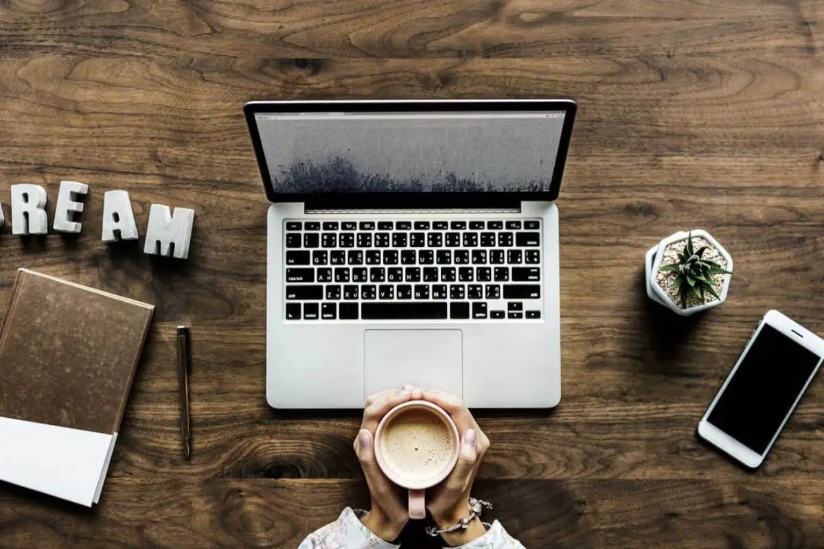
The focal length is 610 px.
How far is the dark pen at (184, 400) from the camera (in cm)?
89.7
